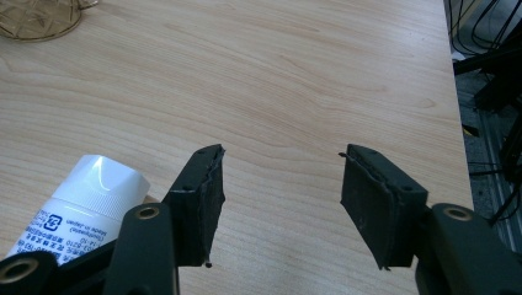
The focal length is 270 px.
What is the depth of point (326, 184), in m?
0.174
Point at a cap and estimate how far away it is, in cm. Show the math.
Location: (104, 187)
Edge pixels: (94, 210), (112, 159)
Size in the image = sqrt((112 - 94)**2 + (210 - 159)**2) = 54 px
Physical size ~ 2.5 cm
Depth = focal length * physical size / size in the image = 270 * 2.5 / 54 = 12.5 cm
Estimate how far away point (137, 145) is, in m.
0.178
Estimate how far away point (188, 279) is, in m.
0.137
